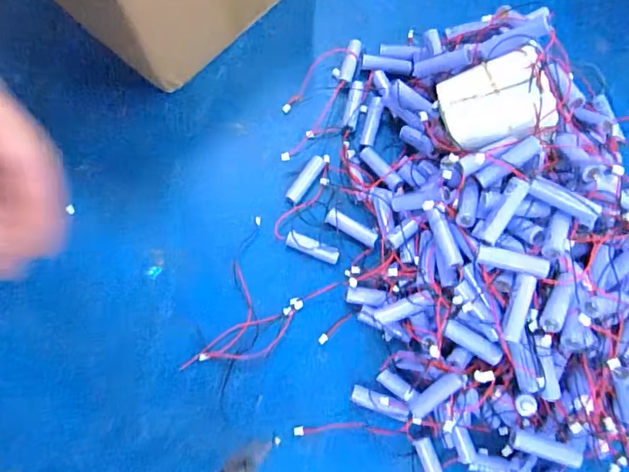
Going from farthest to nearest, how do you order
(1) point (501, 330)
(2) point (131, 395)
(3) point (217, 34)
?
(3) point (217, 34), (2) point (131, 395), (1) point (501, 330)

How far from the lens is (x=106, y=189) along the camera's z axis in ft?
1.439

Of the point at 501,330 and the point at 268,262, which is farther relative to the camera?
the point at 268,262

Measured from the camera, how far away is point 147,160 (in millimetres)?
451

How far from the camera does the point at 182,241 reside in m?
0.435

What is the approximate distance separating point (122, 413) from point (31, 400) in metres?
0.083

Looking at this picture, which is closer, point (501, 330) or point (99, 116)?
point (501, 330)

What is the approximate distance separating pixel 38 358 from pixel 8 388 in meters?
0.034

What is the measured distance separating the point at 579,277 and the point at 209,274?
30.2cm

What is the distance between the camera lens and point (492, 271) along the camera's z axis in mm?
354

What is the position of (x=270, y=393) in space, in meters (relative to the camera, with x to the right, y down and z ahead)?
(-0.038, 0.135, 0.404)

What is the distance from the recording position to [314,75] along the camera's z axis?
0.467 meters

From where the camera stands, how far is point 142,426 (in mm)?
397

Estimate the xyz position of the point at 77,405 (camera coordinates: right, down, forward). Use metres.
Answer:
(-0.203, 0.145, 0.404)

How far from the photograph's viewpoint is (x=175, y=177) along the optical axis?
1.479 feet

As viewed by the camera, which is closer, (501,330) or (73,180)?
(501,330)

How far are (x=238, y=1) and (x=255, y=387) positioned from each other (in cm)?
37.3

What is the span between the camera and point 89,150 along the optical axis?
1.452ft

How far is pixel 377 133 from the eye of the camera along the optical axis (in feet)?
1.515

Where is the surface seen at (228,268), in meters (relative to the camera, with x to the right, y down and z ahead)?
(-0.078, 0.029, 0.429)

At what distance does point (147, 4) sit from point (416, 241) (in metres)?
0.351

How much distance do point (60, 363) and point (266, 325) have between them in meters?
0.183

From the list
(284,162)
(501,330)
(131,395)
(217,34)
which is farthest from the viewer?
(217,34)
